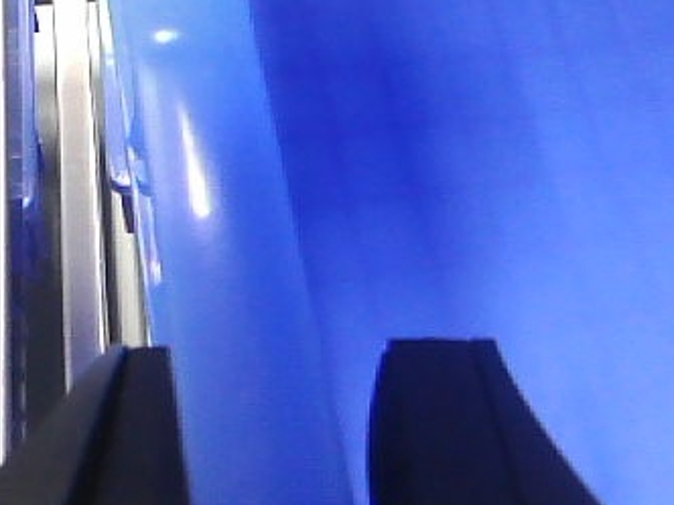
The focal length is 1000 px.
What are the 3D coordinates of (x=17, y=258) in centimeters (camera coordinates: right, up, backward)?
(-9.9, -0.2, -30.9)

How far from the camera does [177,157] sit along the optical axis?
0.383ft

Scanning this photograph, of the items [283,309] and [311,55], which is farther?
[311,55]

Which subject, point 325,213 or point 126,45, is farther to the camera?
point 325,213

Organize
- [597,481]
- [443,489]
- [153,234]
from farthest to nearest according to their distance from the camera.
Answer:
[597,481] > [153,234] > [443,489]

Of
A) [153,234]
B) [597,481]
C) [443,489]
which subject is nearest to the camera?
[443,489]

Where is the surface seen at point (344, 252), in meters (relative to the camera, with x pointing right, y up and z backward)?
(0.002, 0.000, -0.284)

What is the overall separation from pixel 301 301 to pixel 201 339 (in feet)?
0.04

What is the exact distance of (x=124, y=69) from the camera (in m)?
0.13

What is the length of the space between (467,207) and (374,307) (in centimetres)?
3.9

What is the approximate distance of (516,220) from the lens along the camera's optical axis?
28.6 cm

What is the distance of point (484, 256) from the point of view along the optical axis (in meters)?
0.28

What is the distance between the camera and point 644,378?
27.0 centimetres

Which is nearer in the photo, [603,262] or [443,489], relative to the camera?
[443,489]

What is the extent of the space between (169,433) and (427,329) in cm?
18.2

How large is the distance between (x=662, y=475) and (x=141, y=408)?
0.649 ft

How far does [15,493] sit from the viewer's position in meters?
0.08

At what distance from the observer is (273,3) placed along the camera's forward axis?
31.3cm

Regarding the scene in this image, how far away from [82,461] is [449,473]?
0.03m

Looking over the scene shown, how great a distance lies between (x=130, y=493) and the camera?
8.9 cm

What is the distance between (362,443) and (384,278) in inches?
1.74

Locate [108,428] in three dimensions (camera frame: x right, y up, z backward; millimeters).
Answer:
(-21, -16, -96)

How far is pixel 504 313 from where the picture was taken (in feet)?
0.90
